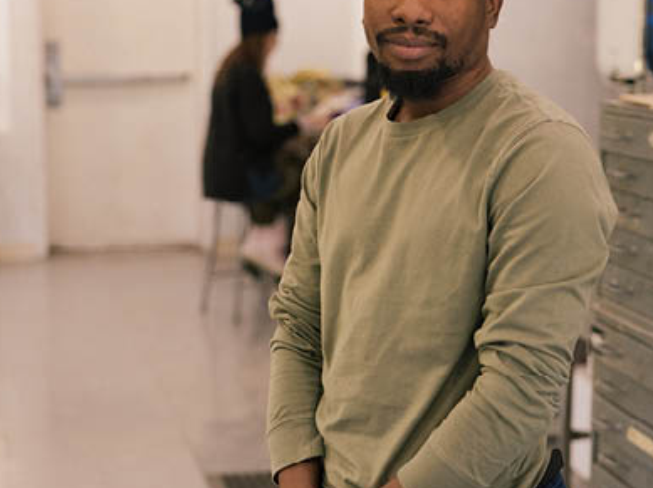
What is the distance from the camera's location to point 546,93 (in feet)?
18.3

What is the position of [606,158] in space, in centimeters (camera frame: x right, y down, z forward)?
(65, -20, 338)

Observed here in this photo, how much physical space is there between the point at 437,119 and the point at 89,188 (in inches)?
311

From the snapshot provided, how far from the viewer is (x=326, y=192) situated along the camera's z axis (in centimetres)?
196

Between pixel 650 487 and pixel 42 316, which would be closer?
pixel 650 487

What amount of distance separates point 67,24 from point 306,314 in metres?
7.64

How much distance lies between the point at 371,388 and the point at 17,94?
24.8 ft

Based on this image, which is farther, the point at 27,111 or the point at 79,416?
the point at 27,111

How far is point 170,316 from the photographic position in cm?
764

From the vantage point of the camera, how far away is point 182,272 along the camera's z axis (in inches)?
347

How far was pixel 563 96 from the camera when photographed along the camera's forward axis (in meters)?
5.57

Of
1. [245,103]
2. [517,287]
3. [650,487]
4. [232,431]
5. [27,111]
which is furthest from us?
[27,111]

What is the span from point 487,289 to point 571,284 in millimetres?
111

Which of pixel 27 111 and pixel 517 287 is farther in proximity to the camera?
pixel 27 111

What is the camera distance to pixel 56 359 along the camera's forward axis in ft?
22.2

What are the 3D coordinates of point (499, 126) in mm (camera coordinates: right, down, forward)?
(208, -141, 1764)

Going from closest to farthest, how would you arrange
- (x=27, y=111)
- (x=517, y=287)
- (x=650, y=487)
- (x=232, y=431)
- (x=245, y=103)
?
(x=517, y=287)
(x=650, y=487)
(x=232, y=431)
(x=245, y=103)
(x=27, y=111)

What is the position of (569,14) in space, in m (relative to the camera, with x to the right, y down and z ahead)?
(0.92, -0.87, 5.53)

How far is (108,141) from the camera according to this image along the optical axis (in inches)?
374

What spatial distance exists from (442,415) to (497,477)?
0.34ft

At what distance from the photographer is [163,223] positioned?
31.7ft

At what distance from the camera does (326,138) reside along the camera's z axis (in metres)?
2.00

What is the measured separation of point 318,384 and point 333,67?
755cm
